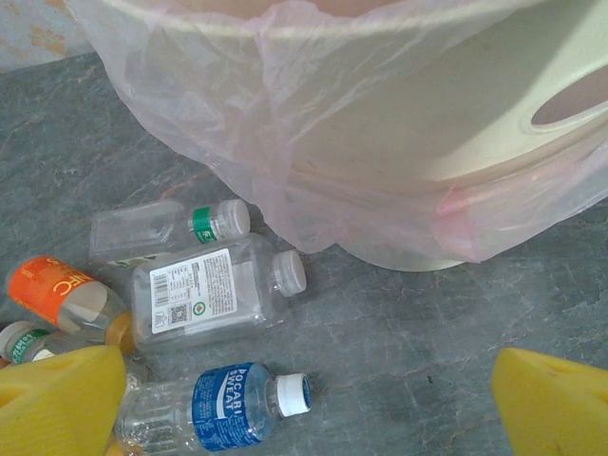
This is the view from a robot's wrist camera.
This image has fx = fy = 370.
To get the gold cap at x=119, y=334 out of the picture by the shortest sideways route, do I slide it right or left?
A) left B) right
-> A
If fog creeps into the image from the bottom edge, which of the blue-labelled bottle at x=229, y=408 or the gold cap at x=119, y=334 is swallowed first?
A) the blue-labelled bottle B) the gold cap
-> A
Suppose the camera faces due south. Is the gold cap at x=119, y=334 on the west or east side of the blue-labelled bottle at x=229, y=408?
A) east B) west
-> A
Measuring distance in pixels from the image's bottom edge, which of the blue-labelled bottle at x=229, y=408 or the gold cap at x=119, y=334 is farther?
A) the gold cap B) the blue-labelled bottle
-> A
